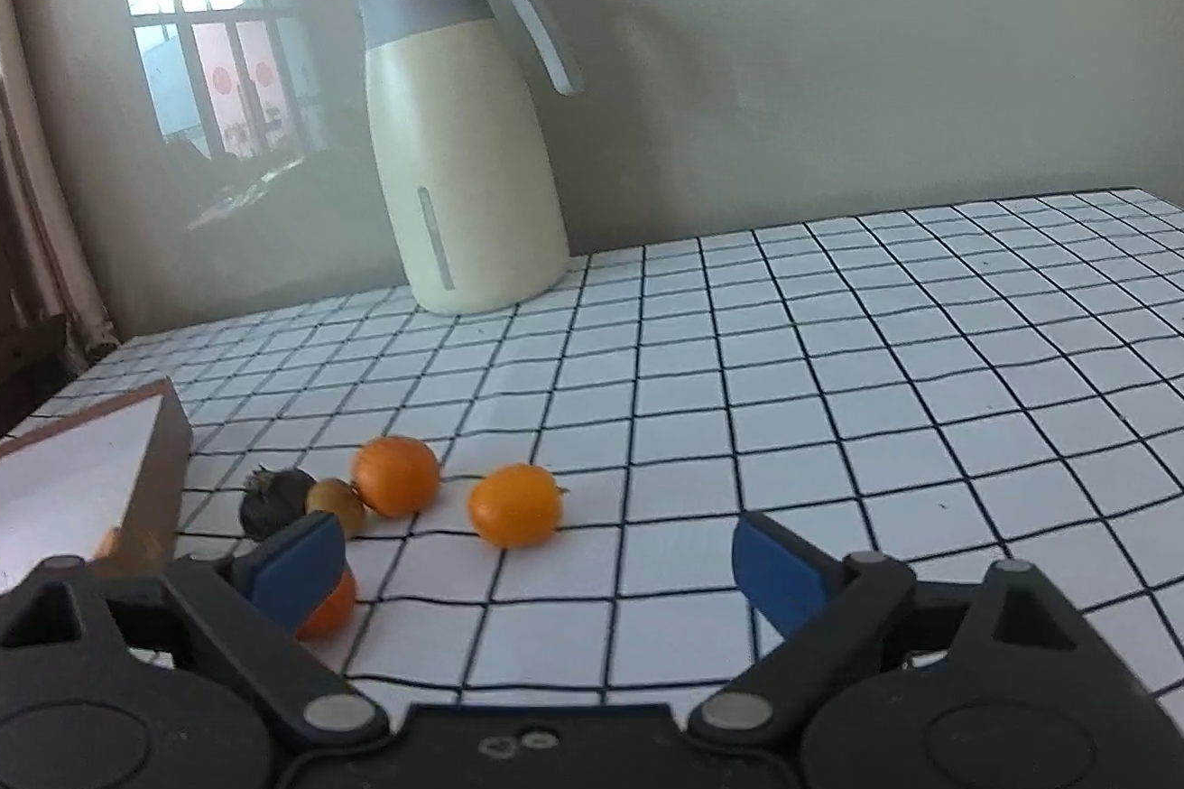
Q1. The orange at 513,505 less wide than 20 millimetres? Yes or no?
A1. No.

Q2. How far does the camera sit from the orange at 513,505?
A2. 248 millimetres.

